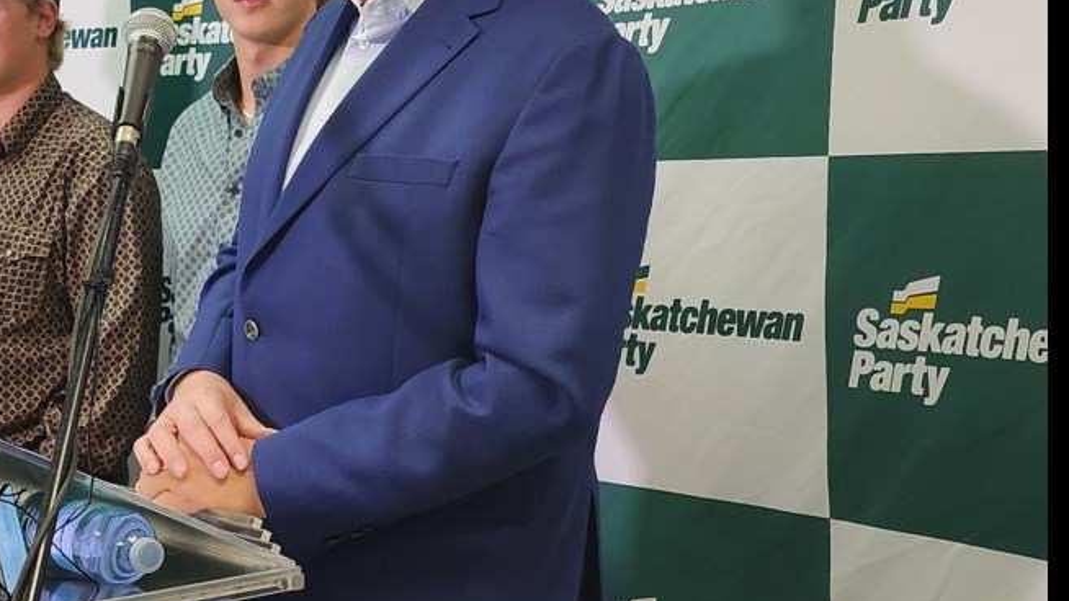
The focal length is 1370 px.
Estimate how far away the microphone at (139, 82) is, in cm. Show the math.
Edges: (148, 7), (135, 146)
True size parallel to the image plane ≈ 12.6 cm
Apparent size = √((148 - 135)² + (146 - 7)²) = 140 px
Depth = focal length · true size / apparent size = 1370 · 12.6 / 140 = 123.3 cm
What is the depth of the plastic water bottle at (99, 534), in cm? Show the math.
Edges: (21, 522), (164, 557)
True size parallel to the image plane ≈ 12.6 cm
Apparent size = √((164 - 21)² + (557 - 522)²) = 147 px
Depth = focal length · true size / apparent size = 1370 · 12.6 / 147 = 117.4 cm
